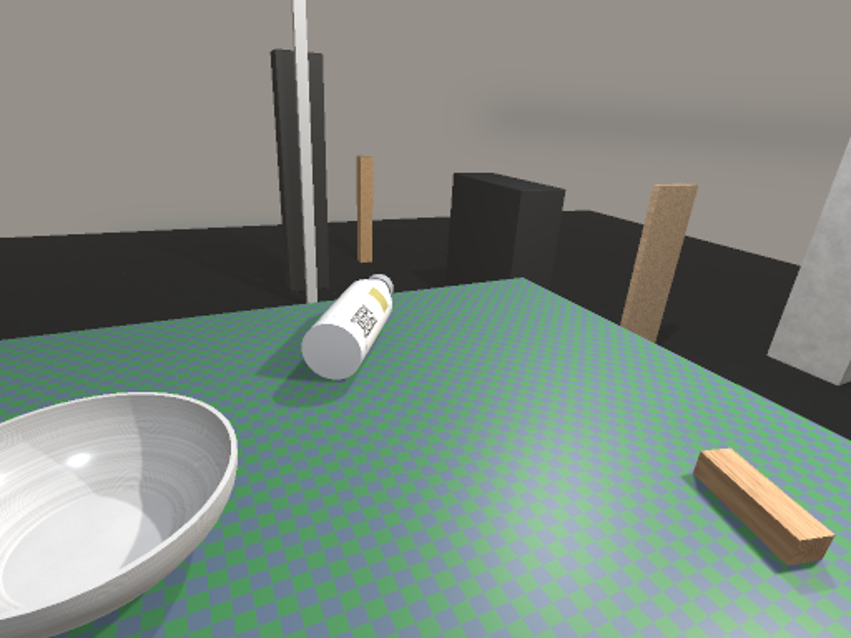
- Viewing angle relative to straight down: 67°
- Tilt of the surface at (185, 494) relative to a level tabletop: 31°
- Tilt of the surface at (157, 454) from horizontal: 39°
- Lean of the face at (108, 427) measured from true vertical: 30°
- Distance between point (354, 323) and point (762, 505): 28.0 cm
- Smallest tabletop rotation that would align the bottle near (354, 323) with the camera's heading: 8°
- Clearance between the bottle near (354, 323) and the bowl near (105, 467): 10.9 cm
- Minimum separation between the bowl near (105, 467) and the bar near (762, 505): 26.7 cm
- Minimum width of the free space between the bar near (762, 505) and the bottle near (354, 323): 23.6 cm
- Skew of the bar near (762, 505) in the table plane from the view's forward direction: 13°
